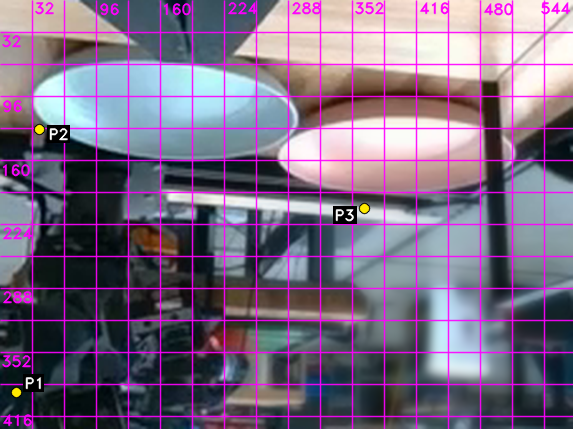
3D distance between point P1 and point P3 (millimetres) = 432
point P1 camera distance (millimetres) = 617
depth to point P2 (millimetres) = 724
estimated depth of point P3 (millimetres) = 906
